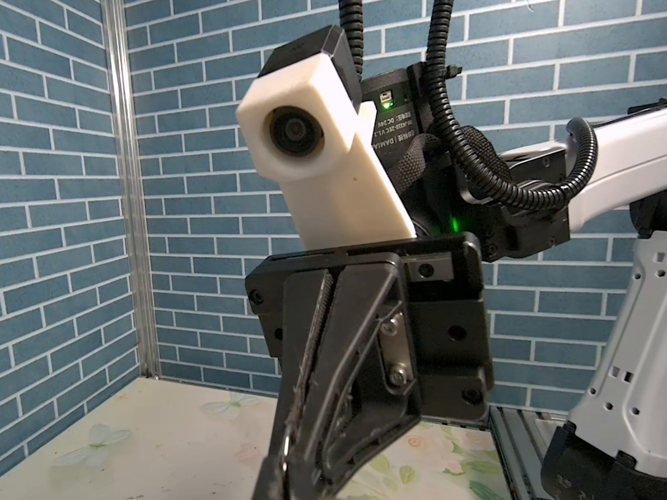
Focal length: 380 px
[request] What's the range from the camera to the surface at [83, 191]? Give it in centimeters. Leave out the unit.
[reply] 67.2
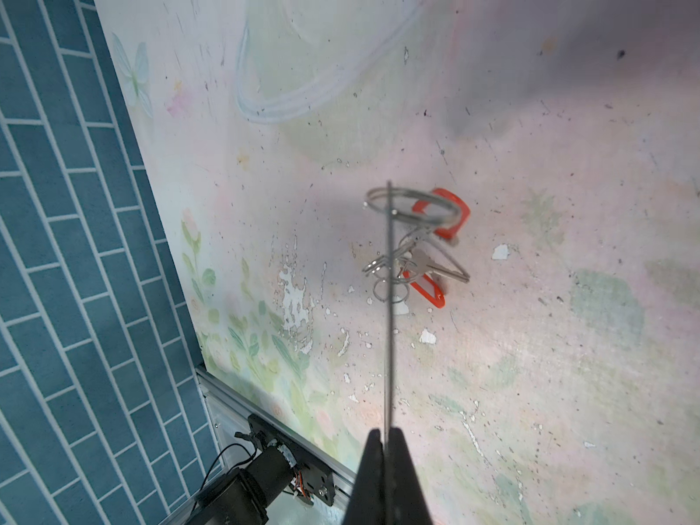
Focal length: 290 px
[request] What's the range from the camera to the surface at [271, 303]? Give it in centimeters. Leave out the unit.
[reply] 39.6
